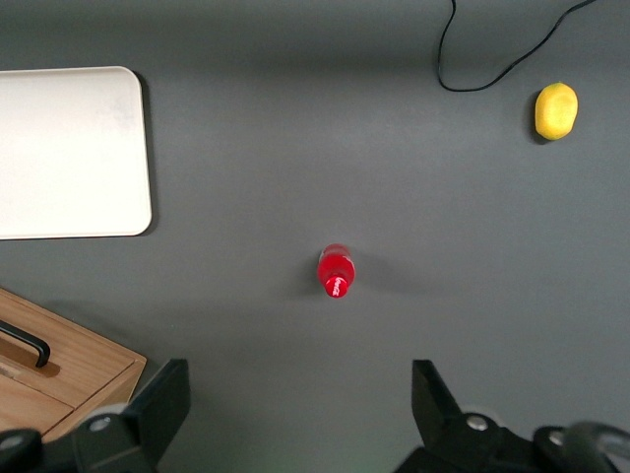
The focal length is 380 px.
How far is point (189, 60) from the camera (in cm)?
59.8
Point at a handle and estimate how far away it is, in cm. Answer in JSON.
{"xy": [30, 339], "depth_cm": 52.1}
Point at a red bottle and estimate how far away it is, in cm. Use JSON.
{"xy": [336, 268], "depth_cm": 48.1}
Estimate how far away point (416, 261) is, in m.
0.631
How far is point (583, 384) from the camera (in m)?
0.652
